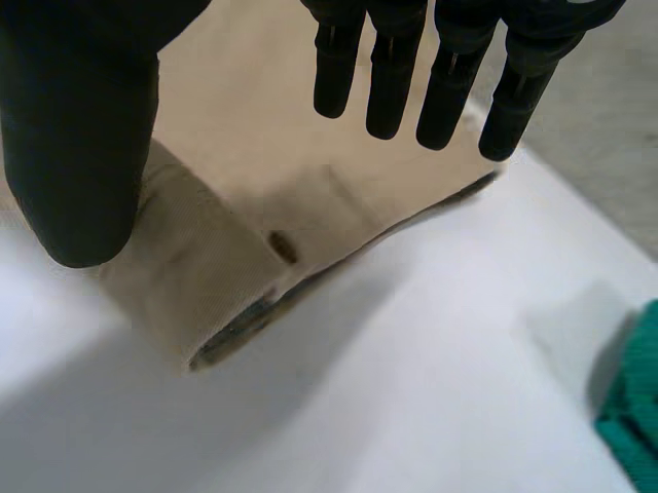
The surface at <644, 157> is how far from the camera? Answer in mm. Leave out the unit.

521

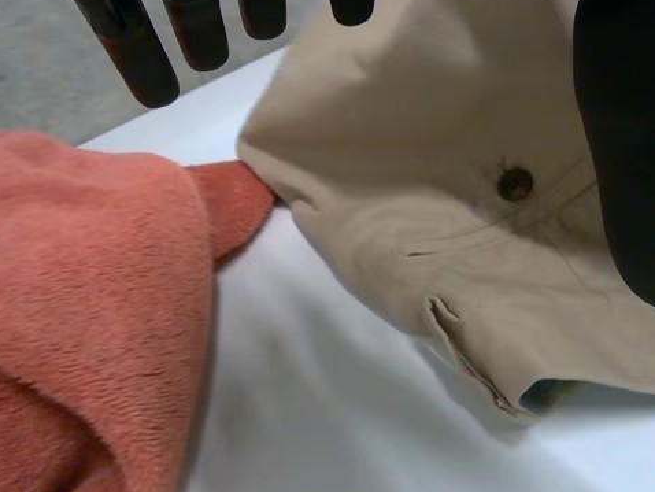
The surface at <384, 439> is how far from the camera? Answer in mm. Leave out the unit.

185

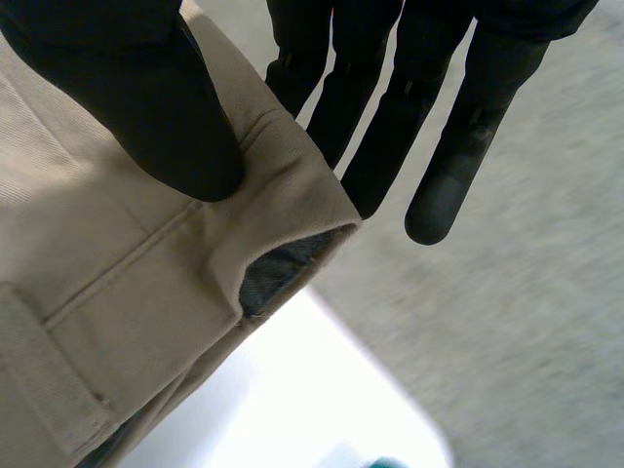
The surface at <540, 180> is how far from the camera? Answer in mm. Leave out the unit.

536

